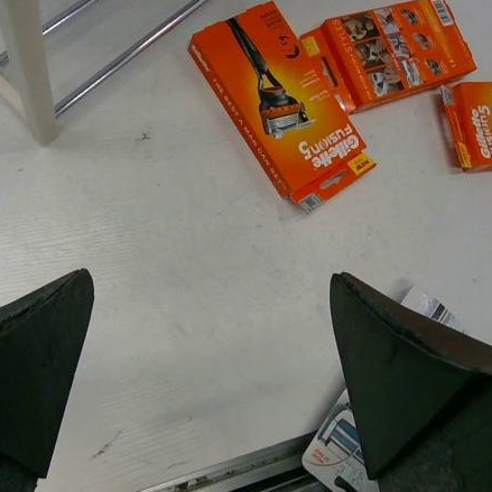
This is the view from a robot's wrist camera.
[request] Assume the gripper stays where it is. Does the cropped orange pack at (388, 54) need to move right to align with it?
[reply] no
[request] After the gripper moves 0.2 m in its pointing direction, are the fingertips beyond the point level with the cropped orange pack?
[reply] no
